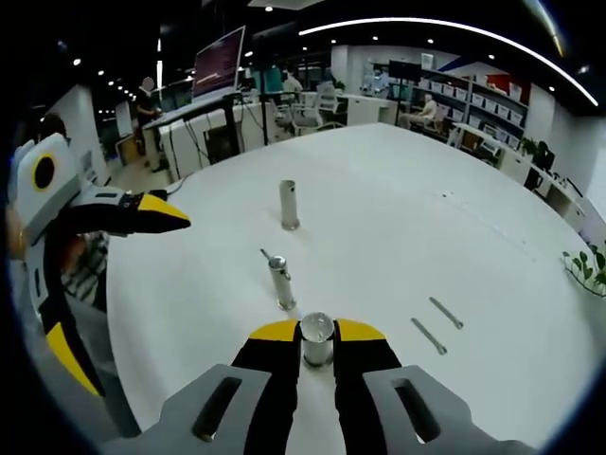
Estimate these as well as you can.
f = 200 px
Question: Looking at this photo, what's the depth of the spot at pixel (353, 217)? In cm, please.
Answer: About 28.8 centimeters.

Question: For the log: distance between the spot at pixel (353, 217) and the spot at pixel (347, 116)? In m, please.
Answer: Approximately 3.612 meters.

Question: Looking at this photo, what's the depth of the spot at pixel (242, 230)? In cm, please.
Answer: 26.7 centimeters from the camera.

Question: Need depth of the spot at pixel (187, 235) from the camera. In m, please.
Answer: Somewhere near 0.260 meters.

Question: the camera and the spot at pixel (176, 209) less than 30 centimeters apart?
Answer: Yes

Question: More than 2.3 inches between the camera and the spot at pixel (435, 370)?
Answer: Yes

